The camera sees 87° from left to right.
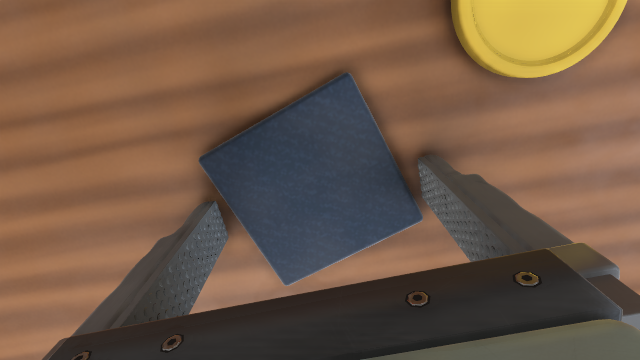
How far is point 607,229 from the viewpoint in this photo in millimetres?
191

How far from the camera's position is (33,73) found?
0.543 ft

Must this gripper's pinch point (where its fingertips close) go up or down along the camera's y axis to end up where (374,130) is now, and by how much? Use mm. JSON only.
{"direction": "up", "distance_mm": 35}

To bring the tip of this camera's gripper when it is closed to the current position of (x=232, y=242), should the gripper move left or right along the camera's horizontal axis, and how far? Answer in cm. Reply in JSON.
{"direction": "left", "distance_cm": 5.0}

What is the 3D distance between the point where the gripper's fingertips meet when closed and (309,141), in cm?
3.4

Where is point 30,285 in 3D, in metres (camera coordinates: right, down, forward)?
(-0.175, 0.064, 0.204)

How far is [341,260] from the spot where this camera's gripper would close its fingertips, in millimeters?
41

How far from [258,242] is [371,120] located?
0.090 metres

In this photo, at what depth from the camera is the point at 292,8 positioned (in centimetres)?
15.6

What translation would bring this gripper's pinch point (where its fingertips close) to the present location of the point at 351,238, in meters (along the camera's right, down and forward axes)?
(0.018, 0.022, 0.001)

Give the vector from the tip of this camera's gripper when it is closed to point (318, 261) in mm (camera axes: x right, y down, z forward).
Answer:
(0, 36, 6)

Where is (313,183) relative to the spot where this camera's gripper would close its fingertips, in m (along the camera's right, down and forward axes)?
(-0.003, -0.009, -0.009)

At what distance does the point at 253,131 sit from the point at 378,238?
0.089 metres

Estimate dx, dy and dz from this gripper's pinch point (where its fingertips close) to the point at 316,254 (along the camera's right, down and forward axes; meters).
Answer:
(-0.002, 0.031, 0.005)

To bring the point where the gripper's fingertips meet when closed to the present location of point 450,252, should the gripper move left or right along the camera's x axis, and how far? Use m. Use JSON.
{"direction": "right", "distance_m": 0.077}

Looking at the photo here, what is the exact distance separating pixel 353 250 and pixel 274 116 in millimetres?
85

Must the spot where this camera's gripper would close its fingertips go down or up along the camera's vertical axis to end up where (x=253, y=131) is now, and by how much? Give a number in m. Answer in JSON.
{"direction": "up", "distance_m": 0.035}

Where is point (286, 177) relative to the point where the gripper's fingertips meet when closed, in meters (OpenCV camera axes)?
(-0.017, -0.012, -0.010)

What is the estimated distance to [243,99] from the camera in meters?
0.169

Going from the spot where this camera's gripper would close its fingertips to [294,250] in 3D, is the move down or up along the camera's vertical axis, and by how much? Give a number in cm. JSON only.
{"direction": "down", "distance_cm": 2.9}
